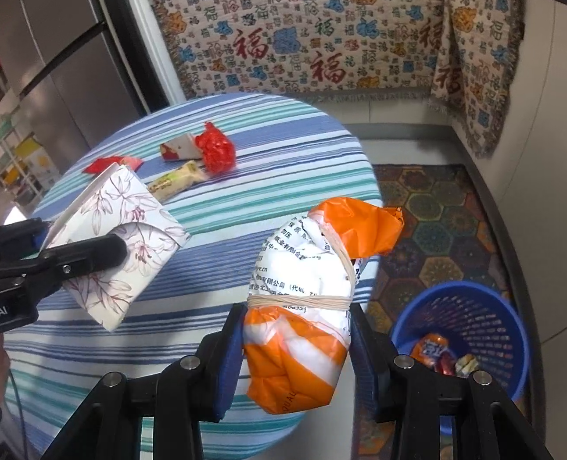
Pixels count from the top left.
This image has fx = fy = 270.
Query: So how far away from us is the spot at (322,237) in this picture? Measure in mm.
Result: 112 mm
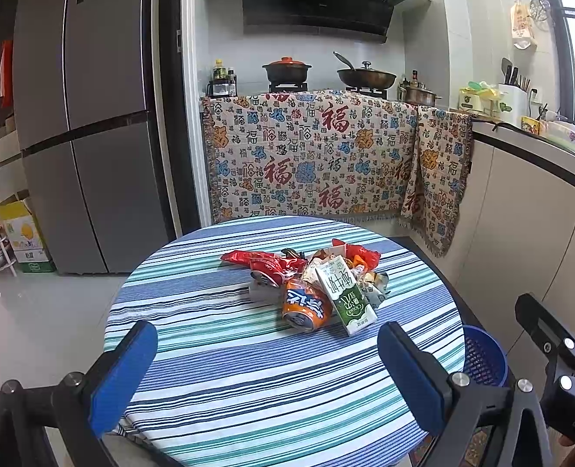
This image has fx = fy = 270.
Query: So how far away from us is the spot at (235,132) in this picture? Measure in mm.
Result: 1025 mm
